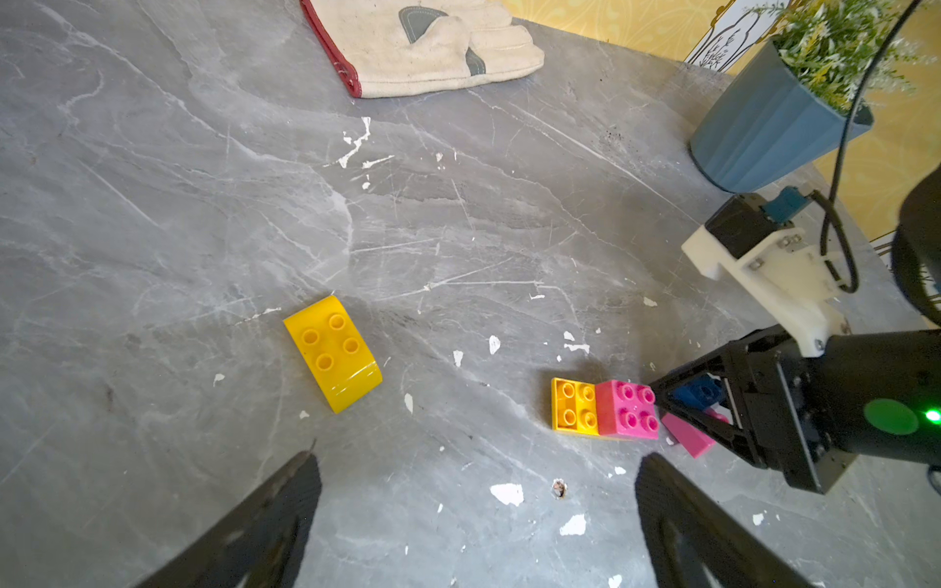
(1) From the camera's view, would pushing the yellow oblong studded plastic brick @ 338,356 on its right side make it slide toward the pink brick @ 622,401?
A) no
B) yes
Solution: A) no
(2) Which direction, left or right from the camera's perspective, does the pink brick @ 622,401 travel if someone pushes it directly away from the yellow oblong studded plastic brick @ 338,356?
A) left
B) right
Solution: B) right
